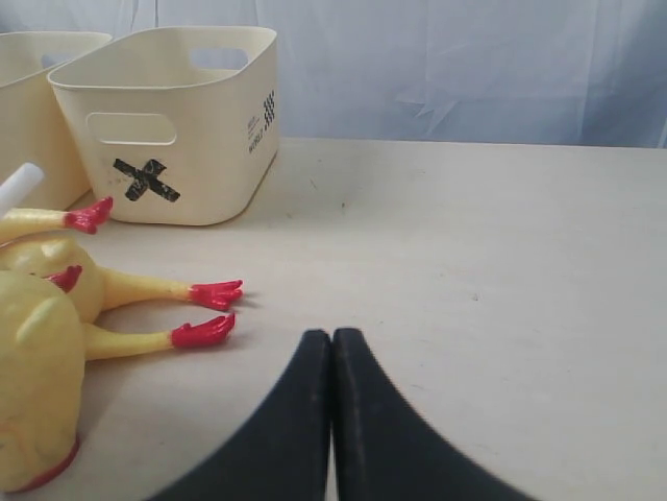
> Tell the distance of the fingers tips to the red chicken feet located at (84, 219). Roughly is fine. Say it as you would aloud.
Ten inches
